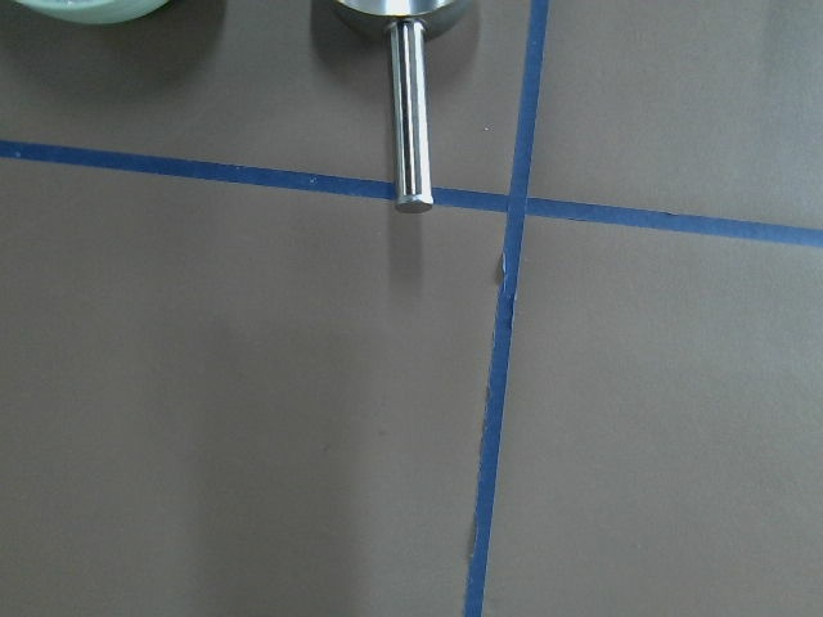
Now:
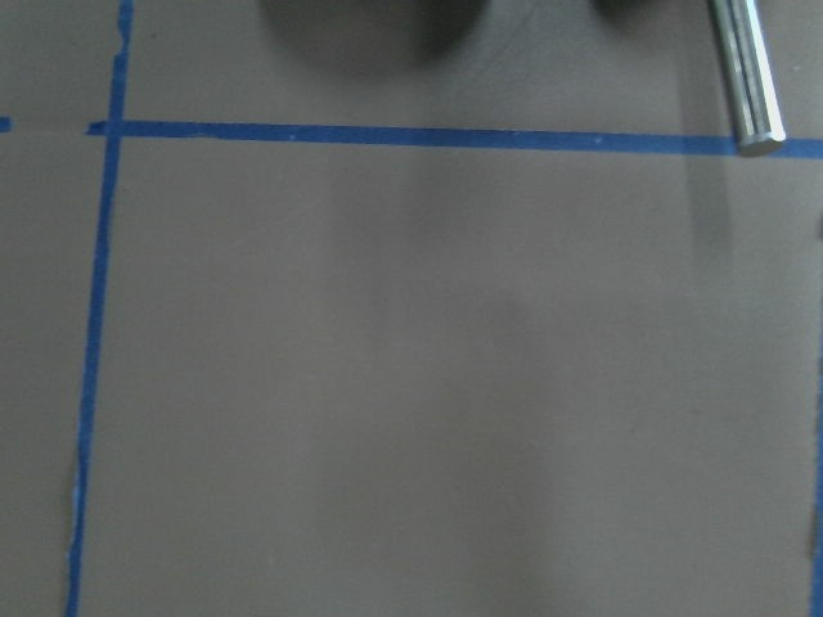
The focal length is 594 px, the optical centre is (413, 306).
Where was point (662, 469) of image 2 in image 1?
[352, 483]
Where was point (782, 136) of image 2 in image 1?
[430, 199]
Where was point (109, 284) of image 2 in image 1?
out of view
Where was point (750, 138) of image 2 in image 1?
[404, 198]
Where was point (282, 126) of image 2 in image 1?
[8, 141]
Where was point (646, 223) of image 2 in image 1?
[349, 260]
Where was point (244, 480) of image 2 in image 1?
out of view
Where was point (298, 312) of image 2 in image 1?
[17, 329]
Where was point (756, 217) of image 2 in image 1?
[443, 261]
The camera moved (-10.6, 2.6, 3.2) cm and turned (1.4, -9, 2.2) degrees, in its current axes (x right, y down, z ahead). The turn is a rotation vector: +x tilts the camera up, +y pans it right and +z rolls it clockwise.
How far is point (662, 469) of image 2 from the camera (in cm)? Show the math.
In image 1: (352, 483)
Lens distortion: small
Corrected for the turn = (352, 483) rotated by (-1.4, 9, -2.2) degrees = (453, 499)
Disparity in x = 453 - 662 = -209 px
Pixels from centre = 453 - 413 = 40 px
Depth = (focal length × move right - pixels from centre × move ahead) / disparity = (594 × (-10.6) - 40 × 3.2) / (-209) = (-6296.4 - 128) / (-209) = -6424.4 / (-209) = 30.7 cm
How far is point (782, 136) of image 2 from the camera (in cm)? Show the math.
In image 1: (430, 199)
Lens distortion: small
Corrected for the turn = (430, 199) rotated by (-1.4, 9, -2.2) degrees = (520, 210)
Disparity in x = 520 - 782 = -262 px
Pixels from centre = 520 - 413 = 107 px
Depth = (focal length × move right - pixels from centre × move ahead) / disparity = (594 × (-10.6) - 107 × 3.2) / (-262) = (-6296.4 - 342.4) / (-262) = -6638.8 / (-262) = 25.3 cm
